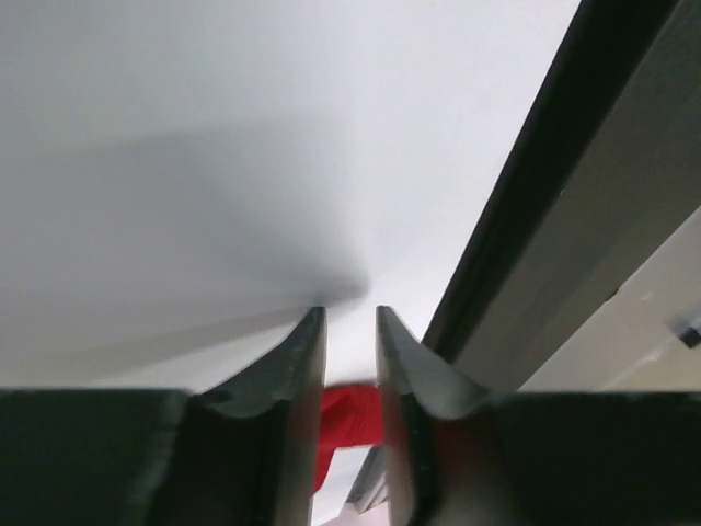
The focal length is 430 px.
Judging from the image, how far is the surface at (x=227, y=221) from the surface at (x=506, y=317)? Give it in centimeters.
The surface at (x=227, y=221) and the surface at (x=506, y=317) sit about 18.2 centimeters from each other.
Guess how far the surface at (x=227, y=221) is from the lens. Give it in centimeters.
From where the picture was taken, the surface at (x=227, y=221) is about 11.0 centimeters away.
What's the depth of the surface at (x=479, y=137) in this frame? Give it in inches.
From the viewpoint of this photo, the surface at (x=479, y=137) is 4.9 inches away.
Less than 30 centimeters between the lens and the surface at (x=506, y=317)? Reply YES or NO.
YES.
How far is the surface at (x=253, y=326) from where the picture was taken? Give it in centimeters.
In this image, the depth of the surface at (x=253, y=326) is roughly 15.0 centimeters.
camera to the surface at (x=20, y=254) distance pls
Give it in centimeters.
Along the camera's viewing axis, the surface at (x=20, y=254) is 9.2 centimeters out.
